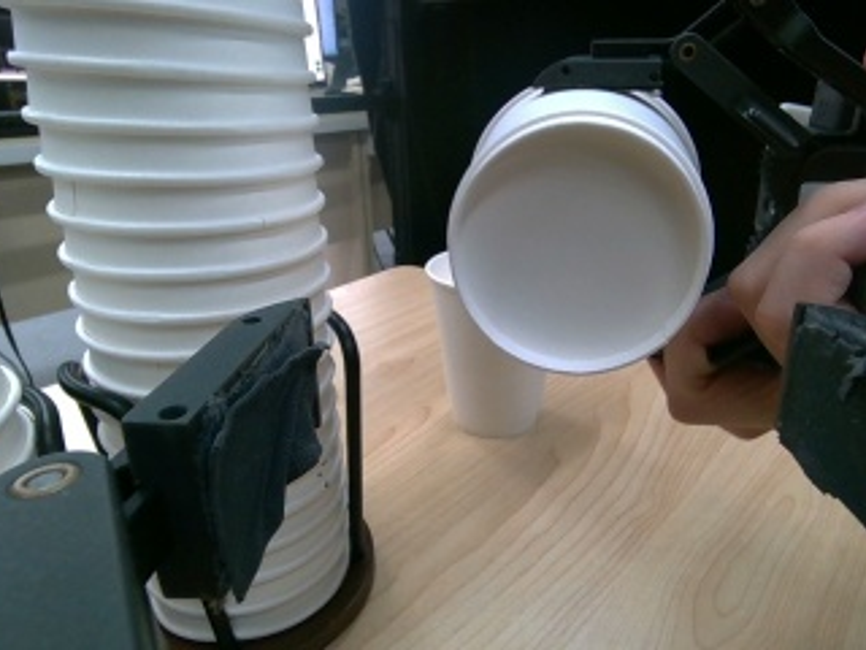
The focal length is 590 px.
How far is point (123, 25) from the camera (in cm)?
15.0
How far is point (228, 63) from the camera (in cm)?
16.6
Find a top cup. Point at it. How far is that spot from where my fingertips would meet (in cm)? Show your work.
Where the fingertips would meet: at (541, 335), depth ≈ 11.2 cm
Top cup: at (580, 236), depth ≈ 12.9 cm
Forward = object depth − fingertip depth = 12.9 − 11.2 = 1.7 cm
Right of the fingertips ≈ 1.0 cm
Down from the fingertips ≈ -2.1 cm
Straight-line distance = √(forward² + right² + down²) = √(1.7² + 1.0² + (-2.1)²) = 2.9 cm
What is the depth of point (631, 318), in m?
0.135
